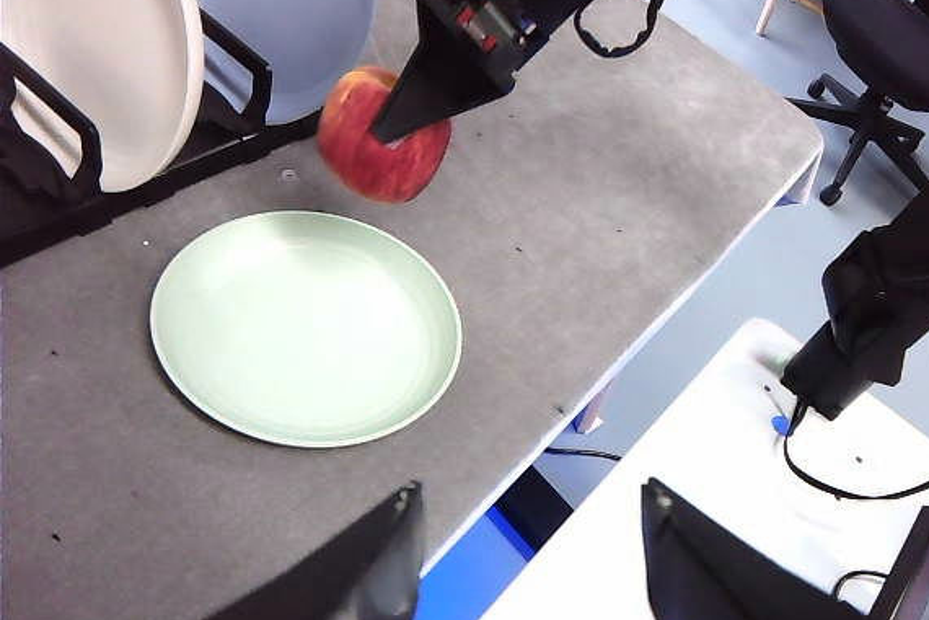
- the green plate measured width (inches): 7.8
